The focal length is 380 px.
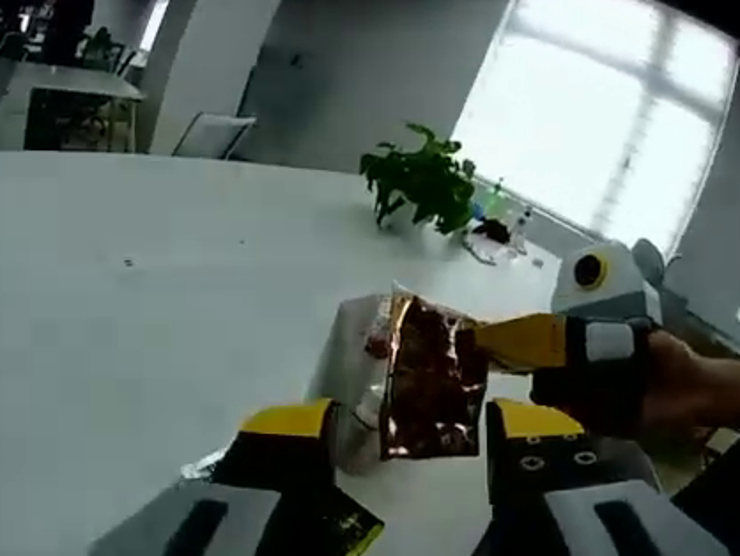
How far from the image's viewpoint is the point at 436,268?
1.013 meters

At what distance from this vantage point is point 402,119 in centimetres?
268.4

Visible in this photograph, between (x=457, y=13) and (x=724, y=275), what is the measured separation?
2.766 metres

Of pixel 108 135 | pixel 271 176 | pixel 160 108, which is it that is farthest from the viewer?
pixel 108 135

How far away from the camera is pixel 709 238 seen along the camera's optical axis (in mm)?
1653

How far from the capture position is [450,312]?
0.153m

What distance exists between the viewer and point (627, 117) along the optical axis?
1870mm

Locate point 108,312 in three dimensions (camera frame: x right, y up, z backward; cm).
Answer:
(-34.7, -5.6, -40.6)

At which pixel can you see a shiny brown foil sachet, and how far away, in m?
[425,381], 0.139 m

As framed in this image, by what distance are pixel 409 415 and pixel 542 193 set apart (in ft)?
8.300

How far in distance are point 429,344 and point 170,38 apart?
10.208 ft

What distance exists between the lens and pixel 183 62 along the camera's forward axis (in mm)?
2172

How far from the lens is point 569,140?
2130 mm

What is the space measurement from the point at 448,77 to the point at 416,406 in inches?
111.27

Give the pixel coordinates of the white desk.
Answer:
(62, 324)

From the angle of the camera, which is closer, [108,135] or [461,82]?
[461,82]

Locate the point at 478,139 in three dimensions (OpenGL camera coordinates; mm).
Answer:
(775, 992, -2469)

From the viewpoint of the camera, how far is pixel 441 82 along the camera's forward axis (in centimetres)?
247.8

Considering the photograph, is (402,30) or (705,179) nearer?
(705,179)
